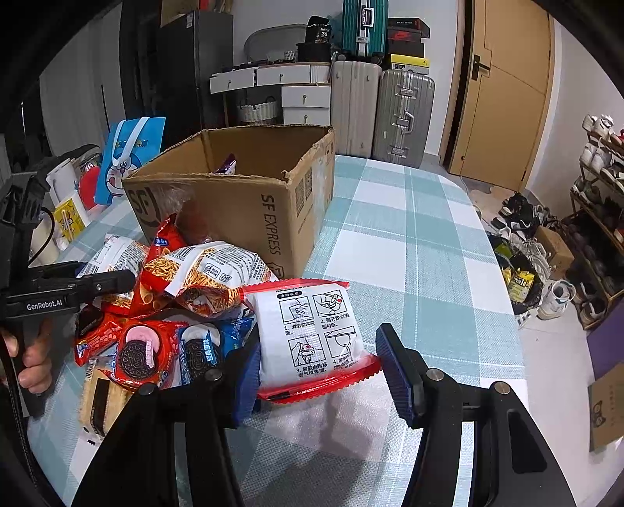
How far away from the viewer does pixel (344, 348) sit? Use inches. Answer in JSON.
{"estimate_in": 4}

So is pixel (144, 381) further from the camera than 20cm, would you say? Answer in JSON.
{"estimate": false}

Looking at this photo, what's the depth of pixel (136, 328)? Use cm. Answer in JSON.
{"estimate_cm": 13}

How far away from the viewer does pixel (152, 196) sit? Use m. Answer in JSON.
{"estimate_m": 0.17}

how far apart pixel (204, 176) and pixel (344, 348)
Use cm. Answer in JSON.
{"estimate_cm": 14}

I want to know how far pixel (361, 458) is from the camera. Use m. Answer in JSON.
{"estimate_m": 0.11}

